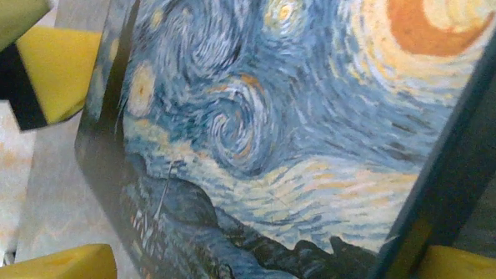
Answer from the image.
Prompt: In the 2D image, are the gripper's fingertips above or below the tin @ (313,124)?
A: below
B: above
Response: A: below

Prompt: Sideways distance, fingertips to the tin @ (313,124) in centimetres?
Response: 1.2 cm to the right.

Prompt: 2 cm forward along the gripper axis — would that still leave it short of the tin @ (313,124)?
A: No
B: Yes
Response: A: No

